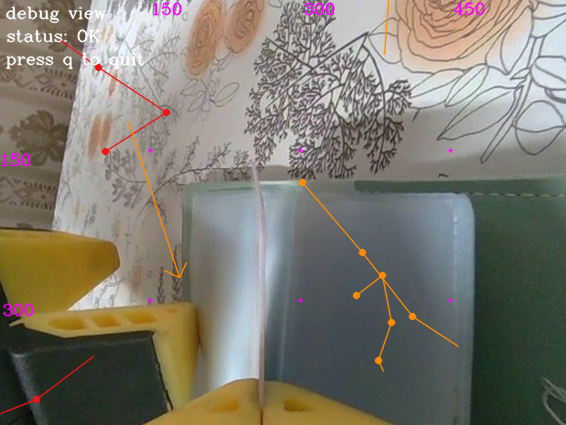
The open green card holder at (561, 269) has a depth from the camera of 3.1 inches.
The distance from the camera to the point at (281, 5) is 6.8 inches.
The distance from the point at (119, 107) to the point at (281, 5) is 8.3 inches.
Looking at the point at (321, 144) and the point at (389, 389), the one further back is the point at (321, 144).
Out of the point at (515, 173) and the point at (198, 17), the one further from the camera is the point at (198, 17).
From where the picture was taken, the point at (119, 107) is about 13.6 inches away.
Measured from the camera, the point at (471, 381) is 3.4 inches away.
